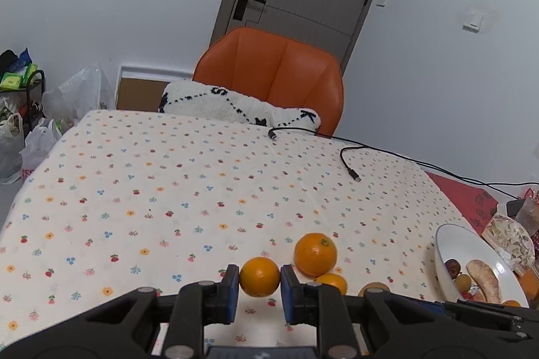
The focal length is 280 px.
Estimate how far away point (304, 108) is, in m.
0.816
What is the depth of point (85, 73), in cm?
109.6
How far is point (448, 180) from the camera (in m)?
0.637
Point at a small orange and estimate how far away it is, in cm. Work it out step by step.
Location: (258, 275)
Opposite edges: (259, 256), (259, 297)
Span in pixels = 297 - 256 = 41 px
True span: about 2.2 cm
Depth = focal length * true span / span in pixels = 280 * 2.2 / 41 = 15.0 cm
